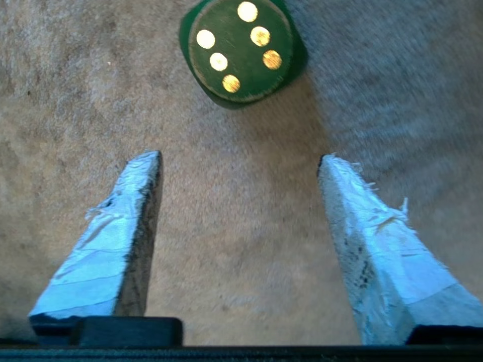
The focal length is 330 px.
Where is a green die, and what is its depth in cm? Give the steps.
Position in the image: (242, 46)
Edge pixels: (190, 69), (292, 22)
Size in the image = sqrt((292 - 190)^2 + (69 - 22)^2) = 112 px
Physical size ≈ 4.9 cm
Distance = focal length * physical size / size in the image = 330 * 4.9 / 112 = 14.4 cm
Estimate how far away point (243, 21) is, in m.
0.136
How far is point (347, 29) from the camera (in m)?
0.173
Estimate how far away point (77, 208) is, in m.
0.268
